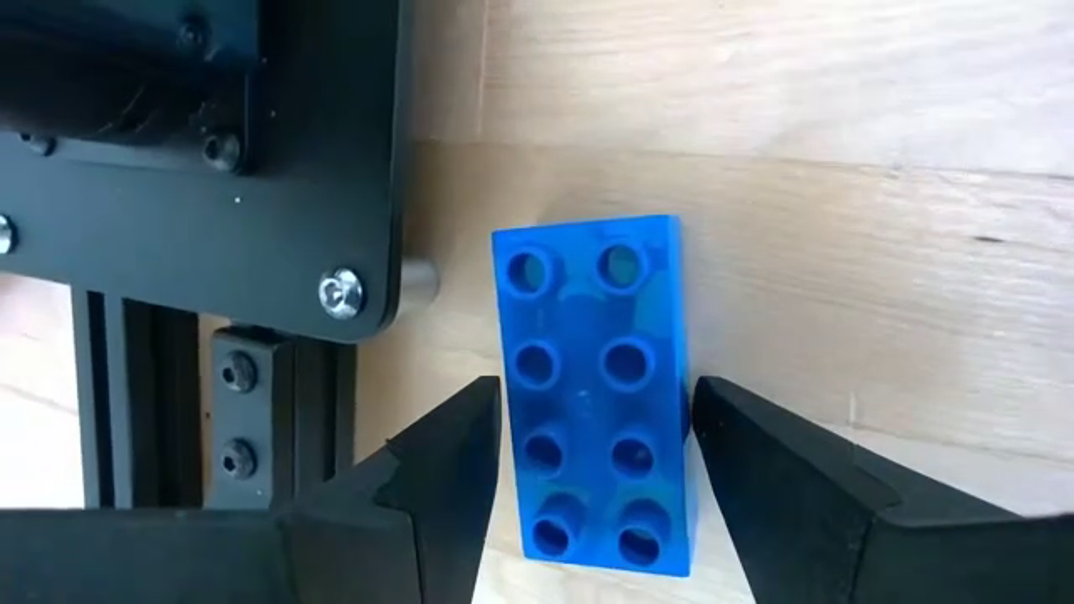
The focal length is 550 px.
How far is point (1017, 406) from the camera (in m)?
0.086
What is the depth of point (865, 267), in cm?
9.1
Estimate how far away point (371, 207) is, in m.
0.091
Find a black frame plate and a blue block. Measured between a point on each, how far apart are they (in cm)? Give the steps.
Black frame plate: at (192, 240), depth ≈ 10.3 cm
Blue block: at (588, 274), depth ≈ 9.1 cm
Difference in the image plane ≈ 7.5 cm
Depth difference = 10.3 - 9.1 = 1.2 cm
Straight-line distance = √(difference in the image plane² + depth difference²) = √(7.5² + 1.2²) = 7.6 cm
